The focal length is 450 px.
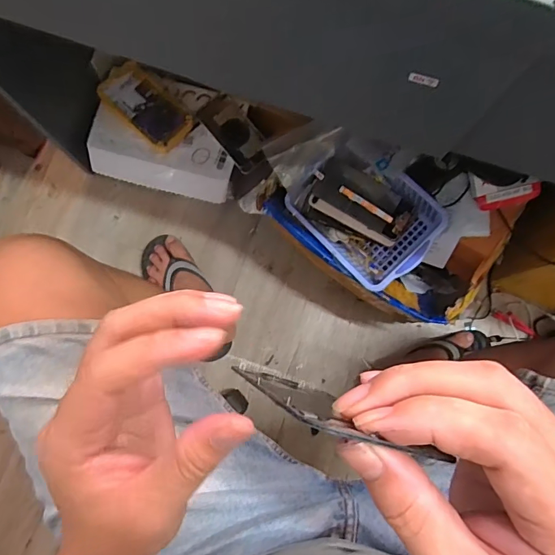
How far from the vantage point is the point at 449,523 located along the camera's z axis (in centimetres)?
15.5

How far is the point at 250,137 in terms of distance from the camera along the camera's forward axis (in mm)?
868

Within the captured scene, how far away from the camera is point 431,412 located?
0.497 feet

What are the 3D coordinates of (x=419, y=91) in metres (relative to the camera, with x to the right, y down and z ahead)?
(0.221, -0.289, 0.702)

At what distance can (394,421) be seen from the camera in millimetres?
154

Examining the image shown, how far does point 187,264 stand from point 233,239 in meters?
0.11

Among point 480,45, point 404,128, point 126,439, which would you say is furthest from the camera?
point 404,128

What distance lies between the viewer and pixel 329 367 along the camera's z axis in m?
0.92

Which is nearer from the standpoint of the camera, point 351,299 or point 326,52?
point 326,52

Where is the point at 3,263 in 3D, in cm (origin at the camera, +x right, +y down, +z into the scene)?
(-24.3, -1.2, 40.9)

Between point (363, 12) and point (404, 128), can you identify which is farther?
point (404, 128)

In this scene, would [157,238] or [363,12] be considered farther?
[157,238]

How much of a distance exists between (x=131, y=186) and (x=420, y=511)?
92.3 centimetres

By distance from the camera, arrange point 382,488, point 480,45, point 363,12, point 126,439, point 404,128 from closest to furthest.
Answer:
point 382,488 → point 126,439 → point 480,45 → point 363,12 → point 404,128

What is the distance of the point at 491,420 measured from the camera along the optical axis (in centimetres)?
14.7

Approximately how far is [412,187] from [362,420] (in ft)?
1.98

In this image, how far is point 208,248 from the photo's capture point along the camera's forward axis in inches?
37.00

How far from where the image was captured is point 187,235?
94.5 cm

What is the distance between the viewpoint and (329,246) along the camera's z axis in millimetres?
713

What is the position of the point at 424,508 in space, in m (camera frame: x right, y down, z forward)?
(0.053, 0.083, 0.155)

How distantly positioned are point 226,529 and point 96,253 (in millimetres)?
693

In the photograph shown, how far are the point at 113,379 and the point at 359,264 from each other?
0.58m

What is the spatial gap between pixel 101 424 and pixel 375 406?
0.12 m
